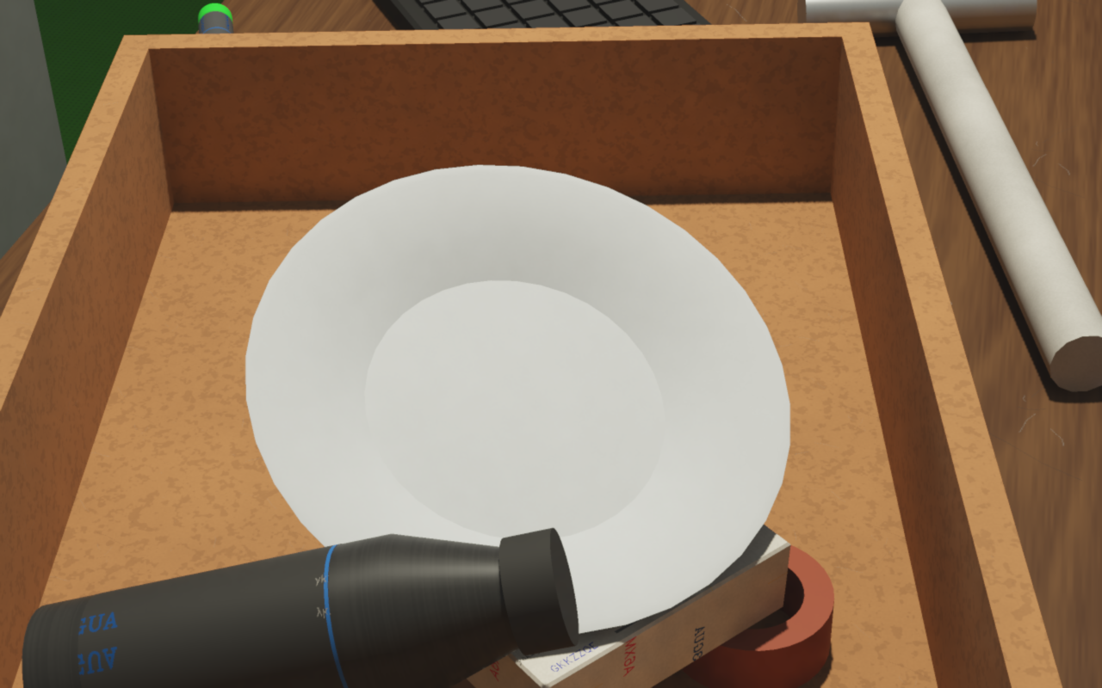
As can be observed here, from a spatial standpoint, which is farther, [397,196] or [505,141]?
[505,141]

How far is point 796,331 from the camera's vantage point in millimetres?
698

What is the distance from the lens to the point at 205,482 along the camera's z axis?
0.634 m

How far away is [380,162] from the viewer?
773mm

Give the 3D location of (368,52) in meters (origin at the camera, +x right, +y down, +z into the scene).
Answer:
(-0.073, -0.116, 0.743)

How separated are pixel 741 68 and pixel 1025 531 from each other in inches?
9.18

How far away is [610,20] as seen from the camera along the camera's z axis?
888 mm

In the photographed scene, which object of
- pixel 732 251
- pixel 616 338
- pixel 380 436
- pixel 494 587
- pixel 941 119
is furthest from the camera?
pixel 941 119

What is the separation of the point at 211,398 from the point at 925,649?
10.64 inches

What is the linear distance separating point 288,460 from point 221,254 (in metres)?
0.256

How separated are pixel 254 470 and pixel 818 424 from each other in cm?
19.6

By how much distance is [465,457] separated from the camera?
21.16 inches

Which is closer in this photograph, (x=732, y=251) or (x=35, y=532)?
(x=35, y=532)

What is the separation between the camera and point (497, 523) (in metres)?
0.527

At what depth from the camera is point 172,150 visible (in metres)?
0.770

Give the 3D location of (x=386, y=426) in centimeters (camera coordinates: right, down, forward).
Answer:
(-4.7, 2.4, 53.8)

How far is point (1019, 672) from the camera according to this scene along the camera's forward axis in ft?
1.494
